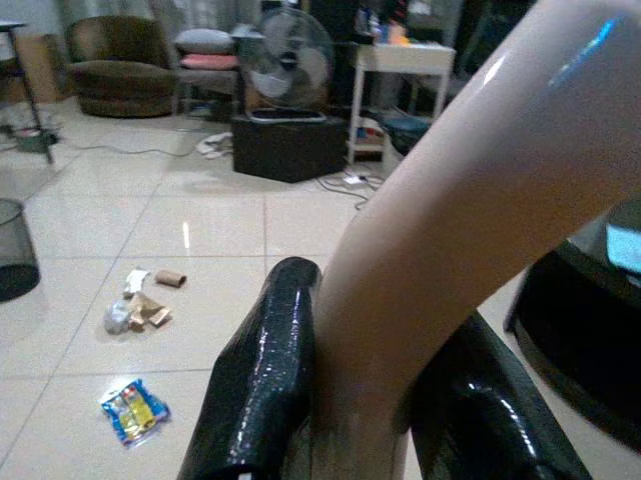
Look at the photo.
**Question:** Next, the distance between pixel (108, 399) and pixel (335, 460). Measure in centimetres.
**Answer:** approx. 102.4 centimetres

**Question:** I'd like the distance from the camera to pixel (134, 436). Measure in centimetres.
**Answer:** approx. 85.1 centimetres

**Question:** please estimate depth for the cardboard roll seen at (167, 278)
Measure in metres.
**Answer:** approx. 1.269 metres

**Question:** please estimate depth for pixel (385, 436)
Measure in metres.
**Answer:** approx. 0.073 metres

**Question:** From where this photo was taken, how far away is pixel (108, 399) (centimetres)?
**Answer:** approx. 91.7 centimetres

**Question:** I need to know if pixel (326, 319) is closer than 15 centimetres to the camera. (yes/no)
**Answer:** yes

